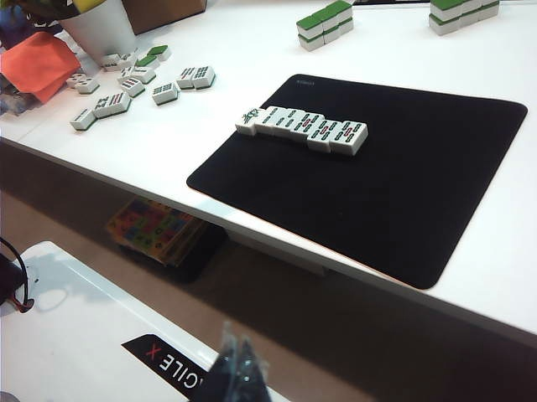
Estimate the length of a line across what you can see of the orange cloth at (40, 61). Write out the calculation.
True span: about 16.0 cm
Edge pixels: (15, 86), (62, 40)
Apparent span = sqrt((62 - 15)^2 + (86 - 40)^2) = 66 px
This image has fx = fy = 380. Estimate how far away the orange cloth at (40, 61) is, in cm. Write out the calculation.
Distance = focal length * true span / apparent span = 380 * 16.0 / 66 = 92.1 cm
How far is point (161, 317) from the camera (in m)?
0.443
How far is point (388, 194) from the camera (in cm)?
43.5
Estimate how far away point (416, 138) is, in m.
0.480
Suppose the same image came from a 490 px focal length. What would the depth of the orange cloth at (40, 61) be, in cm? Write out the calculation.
Distance = focal length * true span / apparent span = 490 * 16.0 / 66 = 118.8 cm
